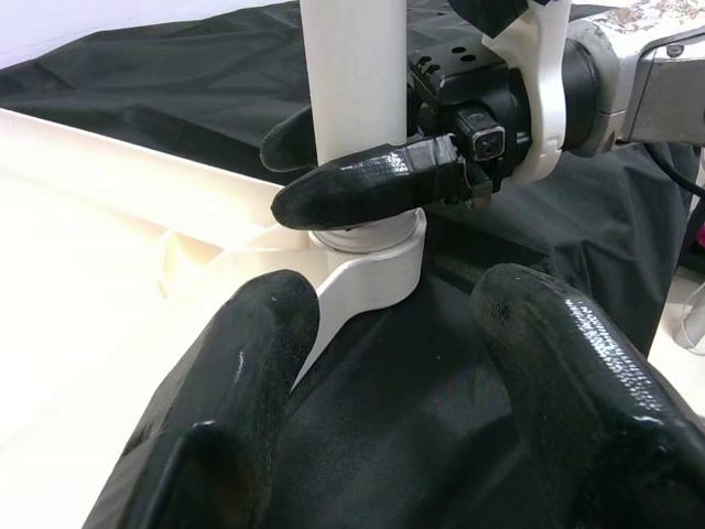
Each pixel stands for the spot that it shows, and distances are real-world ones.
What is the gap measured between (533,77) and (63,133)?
0.850 feet

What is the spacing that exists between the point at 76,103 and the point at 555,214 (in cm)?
39.1

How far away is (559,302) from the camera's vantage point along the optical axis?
73 millimetres

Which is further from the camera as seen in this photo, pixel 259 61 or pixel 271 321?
pixel 259 61

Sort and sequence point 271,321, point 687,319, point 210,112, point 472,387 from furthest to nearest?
point 687,319 → point 210,112 → point 472,387 → point 271,321

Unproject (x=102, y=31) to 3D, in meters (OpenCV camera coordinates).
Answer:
(-0.297, -0.272, 0.523)

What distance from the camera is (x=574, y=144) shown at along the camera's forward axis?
186 mm

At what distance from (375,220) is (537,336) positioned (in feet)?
0.297

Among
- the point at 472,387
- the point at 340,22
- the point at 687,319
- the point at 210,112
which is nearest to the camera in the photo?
the point at 340,22

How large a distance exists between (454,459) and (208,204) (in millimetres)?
160

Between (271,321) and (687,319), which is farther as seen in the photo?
(687,319)

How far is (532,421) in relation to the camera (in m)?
0.076

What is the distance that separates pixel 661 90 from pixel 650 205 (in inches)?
4.69

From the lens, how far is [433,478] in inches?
6.31

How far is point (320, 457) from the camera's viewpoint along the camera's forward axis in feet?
0.552

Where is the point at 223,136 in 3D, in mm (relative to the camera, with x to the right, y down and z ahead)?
(-98, -93, 327)

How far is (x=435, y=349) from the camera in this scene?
0.660ft

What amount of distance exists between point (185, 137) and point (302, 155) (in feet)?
0.607

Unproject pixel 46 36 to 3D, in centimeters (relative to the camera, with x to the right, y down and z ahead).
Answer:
(-34.0, -24.8, 49.0)

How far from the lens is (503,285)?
8.8 centimetres

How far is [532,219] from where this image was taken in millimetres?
253

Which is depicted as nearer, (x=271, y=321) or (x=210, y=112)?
(x=271, y=321)

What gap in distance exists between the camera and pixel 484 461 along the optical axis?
0.544 feet
